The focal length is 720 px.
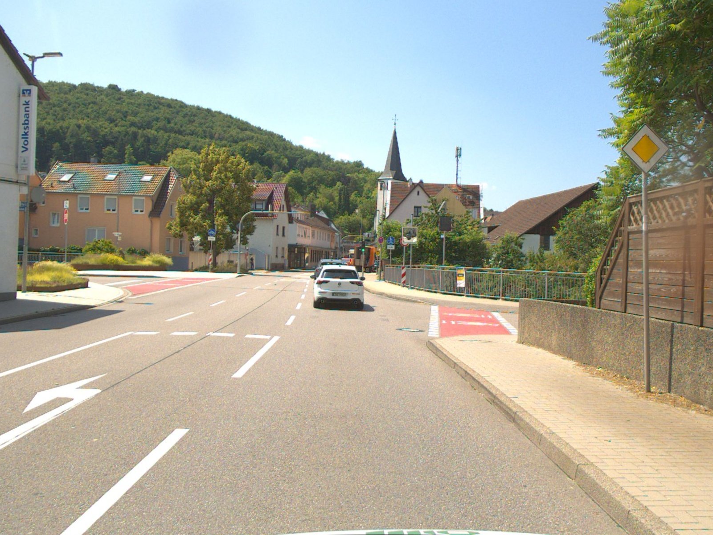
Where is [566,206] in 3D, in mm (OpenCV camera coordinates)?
(20826, -5780, 70567)

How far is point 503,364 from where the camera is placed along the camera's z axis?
35.4ft

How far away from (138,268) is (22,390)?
43.2 metres

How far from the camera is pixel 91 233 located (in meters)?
68.5

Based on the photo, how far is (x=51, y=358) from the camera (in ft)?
35.8

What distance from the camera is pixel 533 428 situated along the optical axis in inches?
269

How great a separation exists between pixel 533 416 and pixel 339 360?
16.3ft

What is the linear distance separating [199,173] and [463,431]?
6209cm

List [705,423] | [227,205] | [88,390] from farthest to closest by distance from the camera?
1. [227,205]
2. [88,390]
3. [705,423]

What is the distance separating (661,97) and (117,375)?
26.8 feet

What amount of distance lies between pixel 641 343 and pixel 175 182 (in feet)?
214

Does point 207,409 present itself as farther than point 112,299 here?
No

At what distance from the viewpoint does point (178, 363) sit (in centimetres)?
1063

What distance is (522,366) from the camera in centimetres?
1059

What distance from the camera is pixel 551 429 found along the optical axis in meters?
6.43

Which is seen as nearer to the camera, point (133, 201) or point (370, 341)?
point (370, 341)

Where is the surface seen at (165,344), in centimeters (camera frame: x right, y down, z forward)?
(-333, 129, 1274)

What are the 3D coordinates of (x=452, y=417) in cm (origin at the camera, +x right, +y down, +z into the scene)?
(100, 149, 750)

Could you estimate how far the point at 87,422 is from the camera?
6.83 m

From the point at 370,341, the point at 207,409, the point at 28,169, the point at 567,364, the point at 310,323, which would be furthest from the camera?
the point at 28,169

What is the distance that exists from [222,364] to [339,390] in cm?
244

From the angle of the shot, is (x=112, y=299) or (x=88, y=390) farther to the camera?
(x=112, y=299)

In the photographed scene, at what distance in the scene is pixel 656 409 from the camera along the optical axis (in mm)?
7173
